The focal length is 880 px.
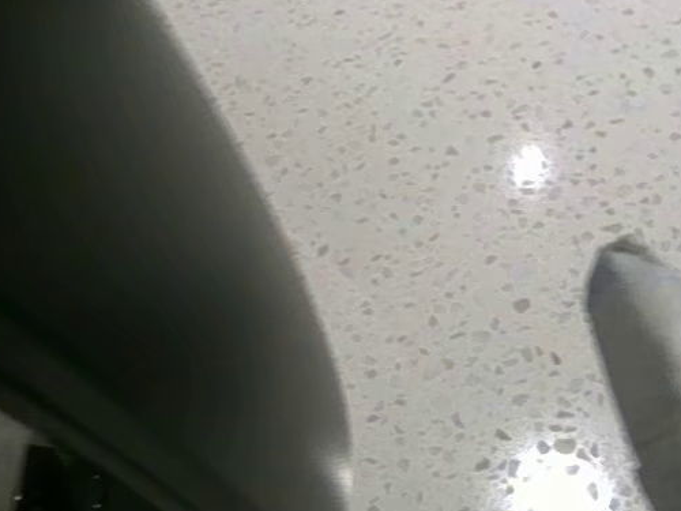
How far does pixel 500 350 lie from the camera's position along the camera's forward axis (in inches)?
9.61

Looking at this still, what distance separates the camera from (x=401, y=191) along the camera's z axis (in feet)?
0.910

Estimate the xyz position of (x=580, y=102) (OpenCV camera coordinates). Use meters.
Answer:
(0.073, -0.046, 0.284)

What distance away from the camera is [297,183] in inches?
11.25

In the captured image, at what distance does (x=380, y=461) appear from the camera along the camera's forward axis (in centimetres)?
23.2

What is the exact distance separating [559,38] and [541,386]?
0.123m

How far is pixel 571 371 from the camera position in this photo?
0.780ft

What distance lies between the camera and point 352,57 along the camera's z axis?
1.018 feet

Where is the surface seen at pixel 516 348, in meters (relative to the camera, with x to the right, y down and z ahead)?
(0.047, 0.026, 0.244)

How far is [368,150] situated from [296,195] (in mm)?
28

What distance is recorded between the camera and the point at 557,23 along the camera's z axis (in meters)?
0.303

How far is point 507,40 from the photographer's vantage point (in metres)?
0.303

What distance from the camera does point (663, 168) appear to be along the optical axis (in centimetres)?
26.7

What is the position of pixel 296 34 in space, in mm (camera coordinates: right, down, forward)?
(-17, -78, 320)
